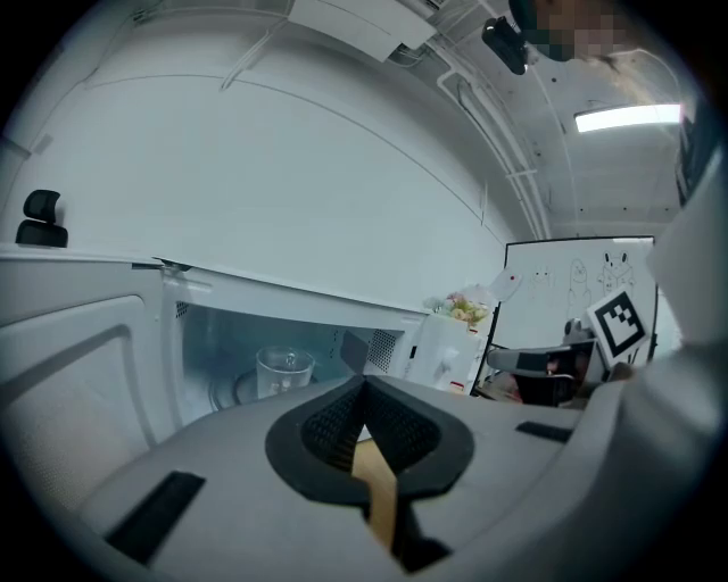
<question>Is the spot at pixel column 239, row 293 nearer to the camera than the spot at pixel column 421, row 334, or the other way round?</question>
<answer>the spot at pixel column 239, row 293</answer>
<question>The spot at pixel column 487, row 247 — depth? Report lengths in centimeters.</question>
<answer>around 190 centimeters</answer>
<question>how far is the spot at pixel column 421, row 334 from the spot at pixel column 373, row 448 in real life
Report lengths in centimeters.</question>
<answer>around 23 centimeters</answer>
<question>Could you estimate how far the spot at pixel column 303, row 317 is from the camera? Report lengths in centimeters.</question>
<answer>around 17 centimeters</answer>
